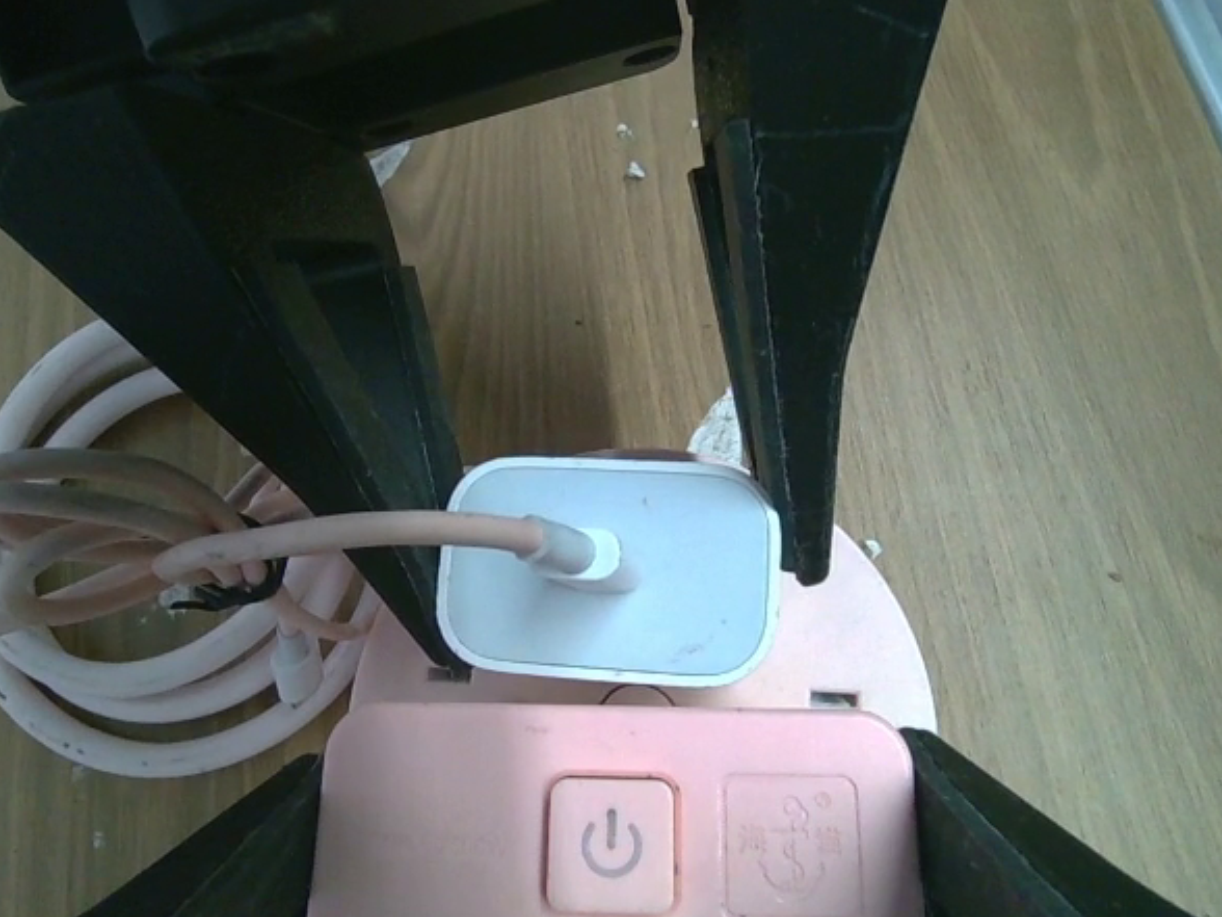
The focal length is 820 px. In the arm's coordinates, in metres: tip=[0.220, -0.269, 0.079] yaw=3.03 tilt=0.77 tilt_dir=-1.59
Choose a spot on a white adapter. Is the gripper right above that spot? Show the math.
White adapter: at (684, 531)
Spot straight below the gripper: (612, 796)
Error right in the image ≈ 0.010 m
Error up in the image ≈ 0.031 m
Image right, in the arm's axes = (cos(yaw), sin(yaw)) = (cos(3.03), sin(3.03)) = (-0.994, 0.111)
Image up, in the arm's axes = (-sin(yaw), cos(yaw)) = (-0.111, -0.994)
Move = error right × image right + error up × image up = 0.010 × (-0.994, 0.111) + 0.031 × (-0.111, -0.994) = (-0.013, -0.030) m
New position = tip + move = (0.220, -0.269) + (-0.013, -0.030) = (0.207, -0.299) m
Length of the move = √((-0.013)² + (-0.030)²) = 0.033 m
Lined up (within 0.02 m)? 0.033 ≥ 0.02, so no
